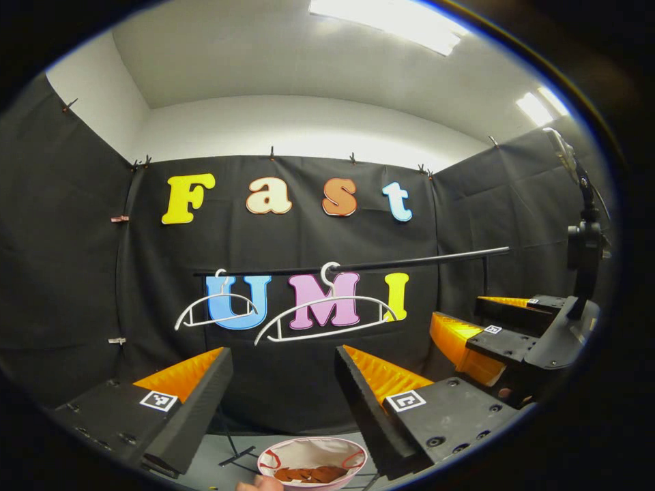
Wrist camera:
What distance separates the point at (293, 150) from the point at (408, 112) in m? -> 1.830
Which is more close to camera, the point at (293, 150) or the point at (408, 112)? -> point at (293, 150)
What's the distance to the point at (324, 175) from the camera position in m? -> 1.208
The point at (226, 249) and the point at (333, 222): which of them is farther from the lens? -> point at (333, 222)
2.2 m — is the point at (278, 212) closer than that to the camera? -> yes
How far apart are the point at (226, 249) and the point at (324, 175) in real space, point to point in m? -> 0.721
Depth reading at the point at (158, 329) in m? -> 0.762
How far does the point at (158, 329) sit from the point at (278, 212) in m? -> 0.934
